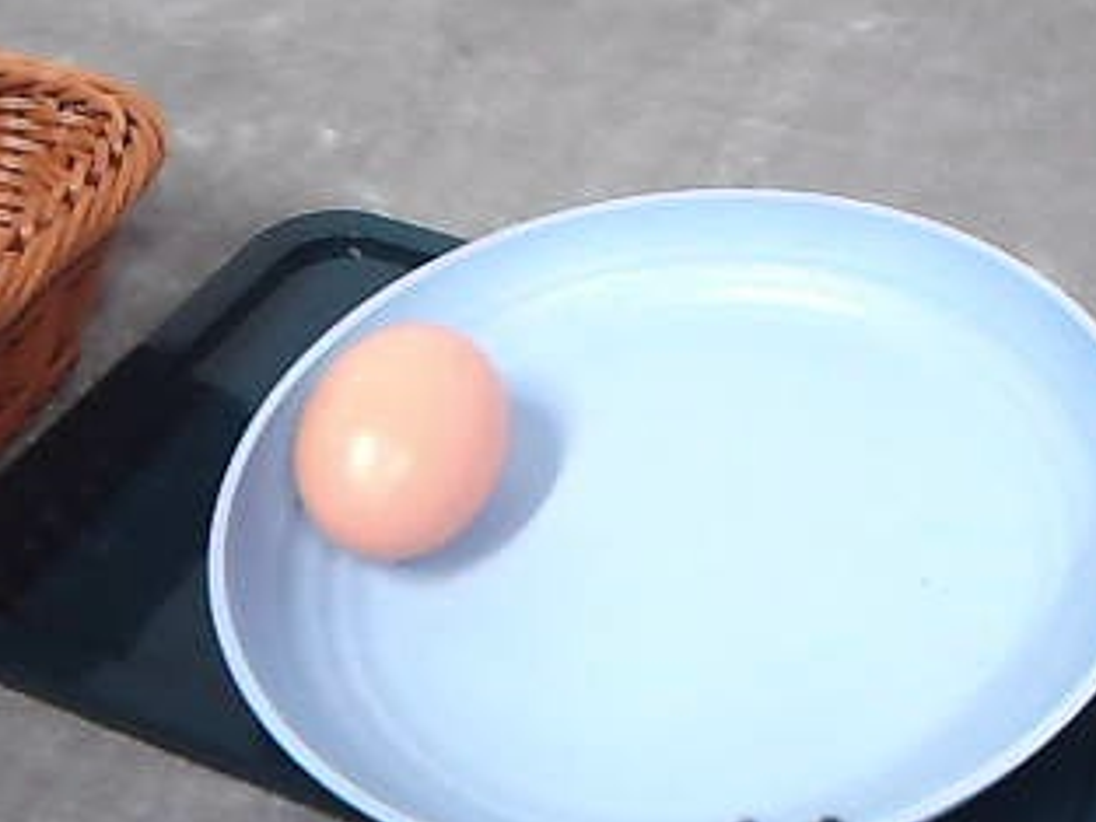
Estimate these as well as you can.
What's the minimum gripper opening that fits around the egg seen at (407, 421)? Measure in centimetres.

4.3 centimetres

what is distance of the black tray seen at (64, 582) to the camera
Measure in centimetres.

34.9 centimetres

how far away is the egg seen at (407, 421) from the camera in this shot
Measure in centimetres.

33.1 centimetres

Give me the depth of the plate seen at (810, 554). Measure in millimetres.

348 millimetres

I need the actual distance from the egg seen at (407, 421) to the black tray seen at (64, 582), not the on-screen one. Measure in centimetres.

8.8 centimetres

